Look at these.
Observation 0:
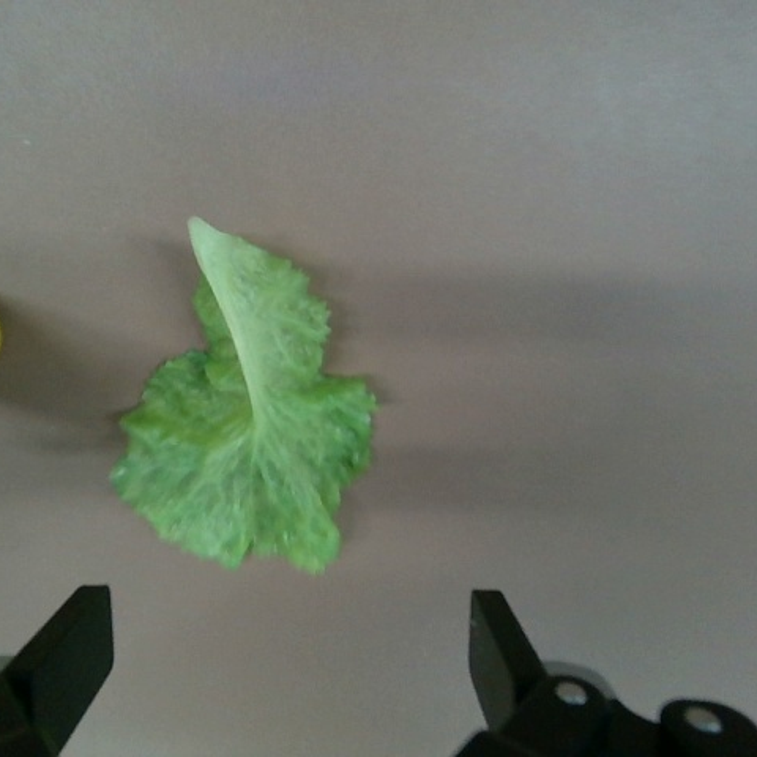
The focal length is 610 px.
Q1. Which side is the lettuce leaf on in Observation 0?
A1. left

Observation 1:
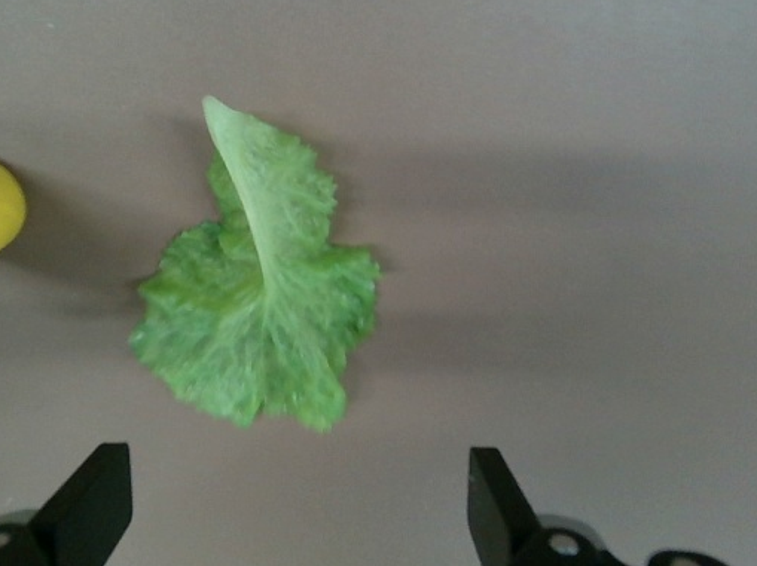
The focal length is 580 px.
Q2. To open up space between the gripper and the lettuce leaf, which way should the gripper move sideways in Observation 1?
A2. right

